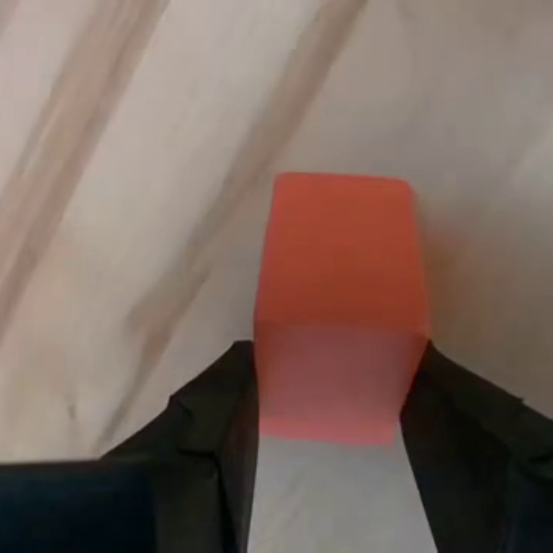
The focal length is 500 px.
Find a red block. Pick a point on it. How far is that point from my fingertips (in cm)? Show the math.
Where the fingertips would meet: pixel (336, 365), depth ≈ 10.9 cm
Red block: pixel (340, 314), depth ≈ 8.5 cm
Ahead = object depth - fingertip depth = 8.5 - 10.9 = -2.4 cm
Right of the fingertips ≈ -0.2 cm
Down from the fingertips ≈ -1.3 cm
Straight-line distance = √(ahead² + right² + down²) = √((-2.4)² + (-0.2)² + (-1.3)²) = 2.7 cm
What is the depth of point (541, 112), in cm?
9.6
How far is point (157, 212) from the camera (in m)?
0.125
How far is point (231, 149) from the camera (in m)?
0.118
